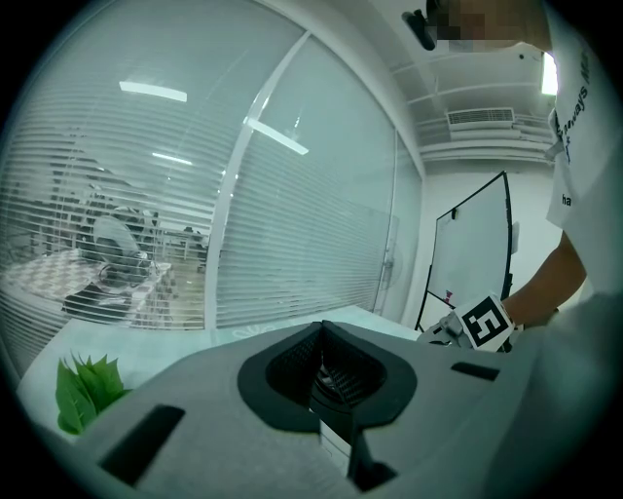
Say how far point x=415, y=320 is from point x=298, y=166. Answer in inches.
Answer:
87.7 inches
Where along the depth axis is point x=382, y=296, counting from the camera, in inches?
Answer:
47.0 inches
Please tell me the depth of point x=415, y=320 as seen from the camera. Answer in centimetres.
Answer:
167.1 centimetres
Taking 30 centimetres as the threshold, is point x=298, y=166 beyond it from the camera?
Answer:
Yes
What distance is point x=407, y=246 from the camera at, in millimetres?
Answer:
1477 millimetres
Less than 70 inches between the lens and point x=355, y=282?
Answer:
Yes
